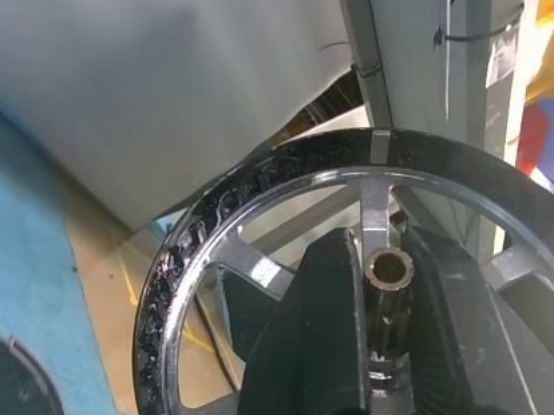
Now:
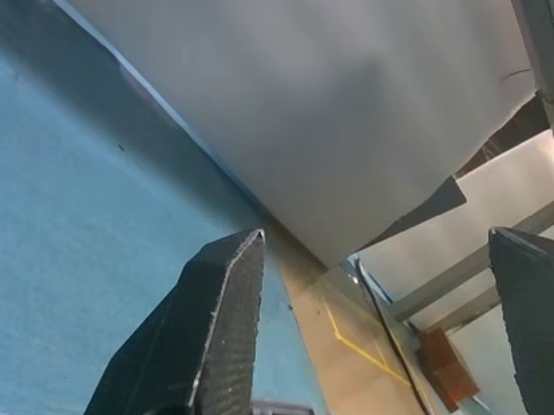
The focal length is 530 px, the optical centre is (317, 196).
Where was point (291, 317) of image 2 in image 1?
[74, 280]
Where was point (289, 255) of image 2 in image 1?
[85, 214]
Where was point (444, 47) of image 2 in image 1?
[264, 7]
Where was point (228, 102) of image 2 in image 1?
[11, 34]
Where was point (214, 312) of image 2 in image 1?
on the gripper
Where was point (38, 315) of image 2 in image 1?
out of view
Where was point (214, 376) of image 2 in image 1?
on the gripper
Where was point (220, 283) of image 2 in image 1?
on the gripper
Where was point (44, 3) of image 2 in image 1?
out of view
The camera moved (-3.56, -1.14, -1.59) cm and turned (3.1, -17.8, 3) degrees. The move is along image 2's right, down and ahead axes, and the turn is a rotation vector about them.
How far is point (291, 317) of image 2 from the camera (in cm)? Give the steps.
Match in image 1: (74, 280)
Lens distortion: small
With the camera's turn undone = (74, 280) rotated by (-3.1, 17.8, -3) degrees = (257, 309)
Shift in x = 257 − 291 = -34 px
Pixels from centre = 257 − 317 = -60 px
Depth = (focal length × move right − pixels from centre × move ahead) / shift = (530 × (-3.56) − (-60) × (-1.59)) / (-34) = (-1886.8 − 95.4) / (-34) = -1982.2 / (-34) = 58.3 cm
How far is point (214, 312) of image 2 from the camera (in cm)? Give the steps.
Match in image 1: it moves with the camera, so can't triangulate
Depth ≈ 7.2 cm
